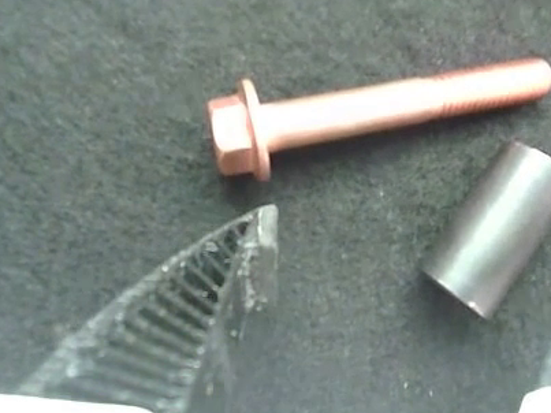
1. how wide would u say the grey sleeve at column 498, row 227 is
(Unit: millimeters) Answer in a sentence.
The grey sleeve at column 498, row 227 measures 19 mm across.
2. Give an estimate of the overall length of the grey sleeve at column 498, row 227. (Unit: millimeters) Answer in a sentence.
The real-world length of the grey sleeve at column 498, row 227 comes to approximately 39 mm.
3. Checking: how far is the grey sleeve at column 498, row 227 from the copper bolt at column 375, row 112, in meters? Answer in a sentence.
The distance separating the grey sleeve at column 498, row 227 and the copper bolt at column 375, row 112 is roughly 0.039 m.
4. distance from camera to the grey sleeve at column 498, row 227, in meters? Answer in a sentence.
The estimated depth of the grey sleeve at column 498, row 227 from the camera is 0.137 m.
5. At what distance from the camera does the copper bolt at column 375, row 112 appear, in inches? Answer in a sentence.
Relative to the camera, the copper bolt at column 375, row 112 sits at a depth of 5.8 in.
